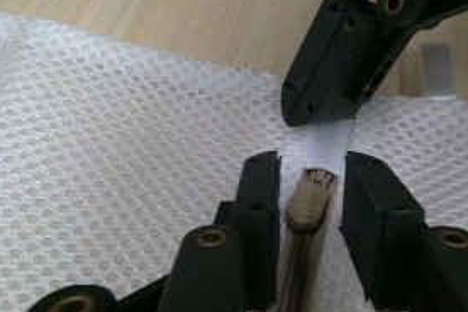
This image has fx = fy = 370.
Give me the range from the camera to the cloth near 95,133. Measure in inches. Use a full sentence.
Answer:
Looking through the camera, the cloth near 95,133 is about 5.0 inches away.
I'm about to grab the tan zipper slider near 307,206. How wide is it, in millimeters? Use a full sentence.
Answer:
A grasp on the tan zipper slider near 307,206 requires a jaw opening of about 11 millimeters.
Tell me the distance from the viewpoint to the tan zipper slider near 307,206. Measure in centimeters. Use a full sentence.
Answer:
Measured from the camera, the tan zipper slider near 307,206 is 11.5 centimeters away.
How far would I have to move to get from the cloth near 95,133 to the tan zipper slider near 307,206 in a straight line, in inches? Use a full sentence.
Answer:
Measured point to point, the cloth near 95,133 and the tan zipper slider near 307,206 are 3.0 inches apart.
